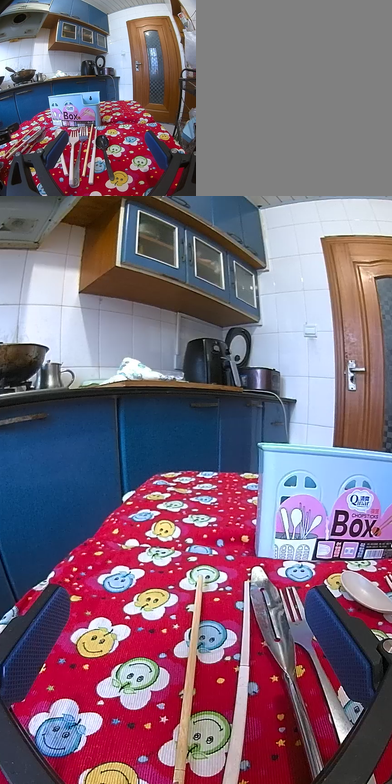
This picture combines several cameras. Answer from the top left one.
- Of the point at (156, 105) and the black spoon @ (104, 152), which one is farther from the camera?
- the point at (156, 105)
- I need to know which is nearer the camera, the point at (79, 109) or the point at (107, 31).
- the point at (79, 109)
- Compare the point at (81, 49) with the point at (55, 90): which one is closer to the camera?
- the point at (55, 90)
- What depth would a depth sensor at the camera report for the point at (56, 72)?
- 130 cm
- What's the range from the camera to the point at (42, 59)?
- 110 cm
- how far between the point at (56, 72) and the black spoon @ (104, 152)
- 142 cm
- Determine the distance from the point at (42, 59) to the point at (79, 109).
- 128 cm
